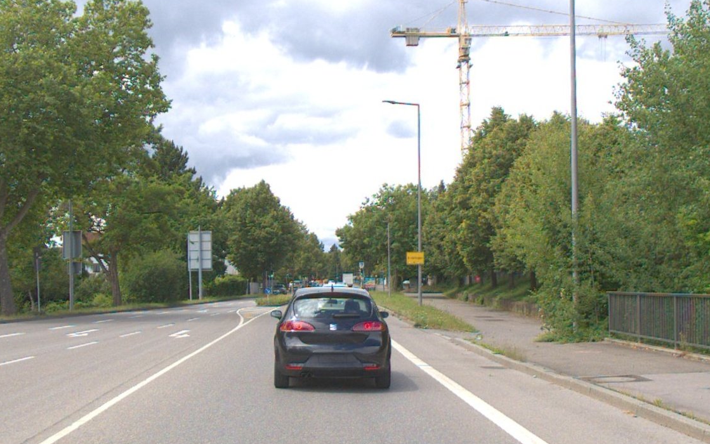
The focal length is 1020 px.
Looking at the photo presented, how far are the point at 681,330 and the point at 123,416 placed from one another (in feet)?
37.2

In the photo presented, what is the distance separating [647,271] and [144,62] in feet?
102

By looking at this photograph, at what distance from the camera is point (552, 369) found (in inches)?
686

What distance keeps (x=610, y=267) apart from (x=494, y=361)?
3.60 meters

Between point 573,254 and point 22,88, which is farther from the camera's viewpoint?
point 22,88

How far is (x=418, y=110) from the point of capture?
5377cm

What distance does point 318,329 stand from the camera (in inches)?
555

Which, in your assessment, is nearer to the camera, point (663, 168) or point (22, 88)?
point (663, 168)

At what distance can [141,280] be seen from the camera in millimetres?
71865

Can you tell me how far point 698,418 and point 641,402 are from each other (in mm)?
1501

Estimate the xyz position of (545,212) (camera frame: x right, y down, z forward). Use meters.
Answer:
(4.85, -0.23, 26.39)

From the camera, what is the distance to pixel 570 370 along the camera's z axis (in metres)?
17.1

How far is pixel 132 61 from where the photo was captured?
46817 millimetres

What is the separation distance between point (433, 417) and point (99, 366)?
9214 millimetres

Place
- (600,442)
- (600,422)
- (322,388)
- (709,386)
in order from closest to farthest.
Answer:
(600,442) < (600,422) < (709,386) < (322,388)

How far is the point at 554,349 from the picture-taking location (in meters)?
22.4

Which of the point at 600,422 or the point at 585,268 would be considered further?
the point at 585,268

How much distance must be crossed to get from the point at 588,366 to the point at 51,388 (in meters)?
8.86

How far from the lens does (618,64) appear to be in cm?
2195

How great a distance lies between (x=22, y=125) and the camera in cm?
4119

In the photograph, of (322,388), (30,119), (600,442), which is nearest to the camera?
(600,442)

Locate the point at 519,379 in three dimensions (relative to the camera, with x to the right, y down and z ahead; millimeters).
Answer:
(2711, 2480, 16943)

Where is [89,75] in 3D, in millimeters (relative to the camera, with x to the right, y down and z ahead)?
(-11718, -6167, 45088)
